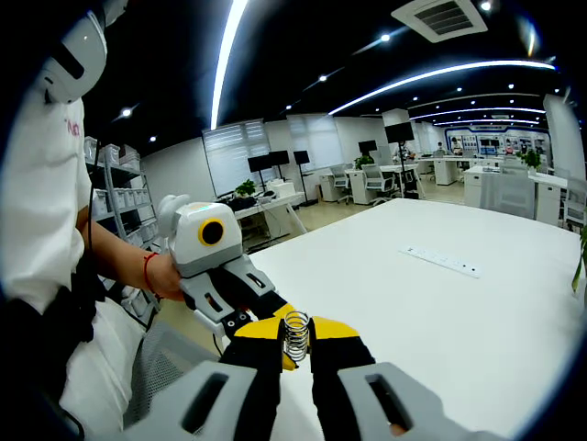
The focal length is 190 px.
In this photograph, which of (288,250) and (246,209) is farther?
(246,209)

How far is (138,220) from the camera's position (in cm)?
221.0

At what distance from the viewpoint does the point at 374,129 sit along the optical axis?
5.805 meters

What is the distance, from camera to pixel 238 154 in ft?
14.468

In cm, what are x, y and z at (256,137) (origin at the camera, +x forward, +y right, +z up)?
(451.1, -105.7, 231.3)

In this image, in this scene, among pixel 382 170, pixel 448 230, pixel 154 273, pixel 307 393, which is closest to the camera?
pixel 154 273

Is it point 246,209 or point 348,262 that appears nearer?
point 348,262

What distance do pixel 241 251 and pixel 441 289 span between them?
0.435 meters

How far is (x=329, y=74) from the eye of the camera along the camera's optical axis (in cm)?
266.0

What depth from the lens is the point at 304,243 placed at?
31.97 inches

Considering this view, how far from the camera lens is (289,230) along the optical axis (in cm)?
316.1

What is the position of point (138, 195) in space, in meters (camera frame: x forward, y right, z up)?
(2.196, -2.431, 0.494)

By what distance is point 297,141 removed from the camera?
16.125 ft

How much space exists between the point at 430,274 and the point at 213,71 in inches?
133.56

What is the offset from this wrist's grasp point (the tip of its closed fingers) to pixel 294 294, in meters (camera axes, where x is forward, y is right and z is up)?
(0.371, -0.011, -0.118)

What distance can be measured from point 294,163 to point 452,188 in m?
4.223

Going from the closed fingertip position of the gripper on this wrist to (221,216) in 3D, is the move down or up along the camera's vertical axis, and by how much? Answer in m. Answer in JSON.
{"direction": "up", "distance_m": 0.072}

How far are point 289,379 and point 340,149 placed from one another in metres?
5.961

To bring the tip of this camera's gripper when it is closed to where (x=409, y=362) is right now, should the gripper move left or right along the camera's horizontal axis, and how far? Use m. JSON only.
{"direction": "right", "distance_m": 0.179}

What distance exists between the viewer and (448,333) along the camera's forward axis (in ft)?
0.758

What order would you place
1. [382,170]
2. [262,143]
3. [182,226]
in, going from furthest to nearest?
[262,143]
[382,170]
[182,226]

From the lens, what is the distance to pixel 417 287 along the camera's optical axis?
385mm

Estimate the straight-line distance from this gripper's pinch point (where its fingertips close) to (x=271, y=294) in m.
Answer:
0.056

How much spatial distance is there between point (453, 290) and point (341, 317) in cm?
27.5

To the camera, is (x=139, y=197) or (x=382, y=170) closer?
(x=139, y=197)

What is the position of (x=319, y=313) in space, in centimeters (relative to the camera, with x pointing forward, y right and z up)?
(40.2, 5.0, -19.3)

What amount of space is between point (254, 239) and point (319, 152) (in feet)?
10.991
